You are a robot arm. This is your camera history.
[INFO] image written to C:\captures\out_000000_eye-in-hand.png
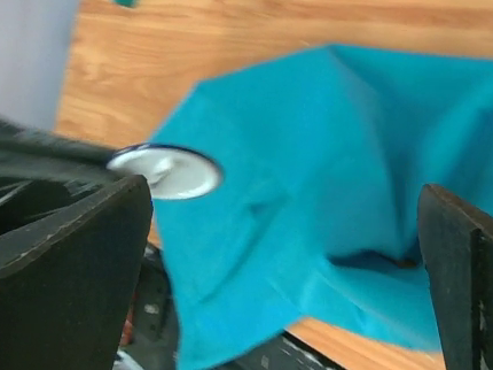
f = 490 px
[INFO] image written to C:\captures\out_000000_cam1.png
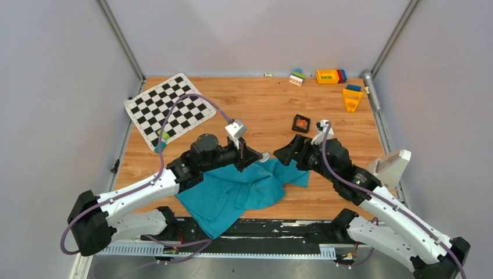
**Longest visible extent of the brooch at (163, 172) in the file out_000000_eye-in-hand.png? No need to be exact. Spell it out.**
four centimetres

